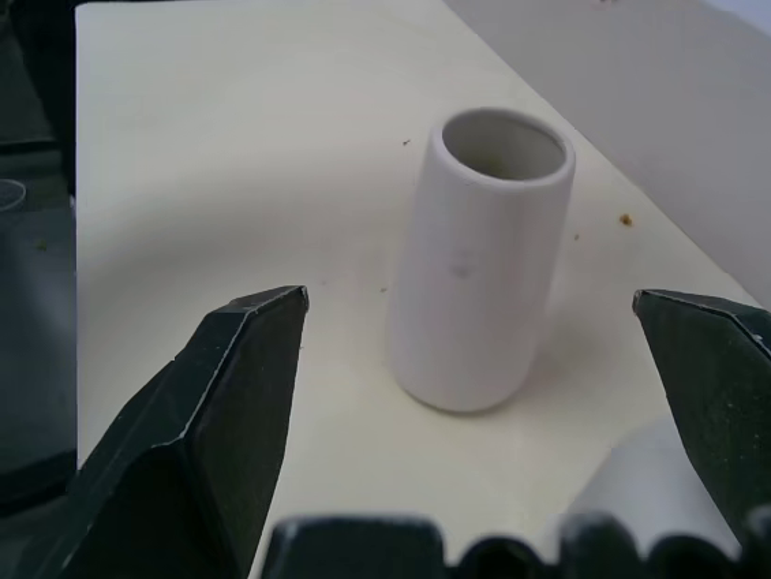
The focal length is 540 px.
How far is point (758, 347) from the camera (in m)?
0.07
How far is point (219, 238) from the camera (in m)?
0.35
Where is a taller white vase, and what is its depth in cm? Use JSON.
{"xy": [493, 195], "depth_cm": 19.9}
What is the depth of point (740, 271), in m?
0.40
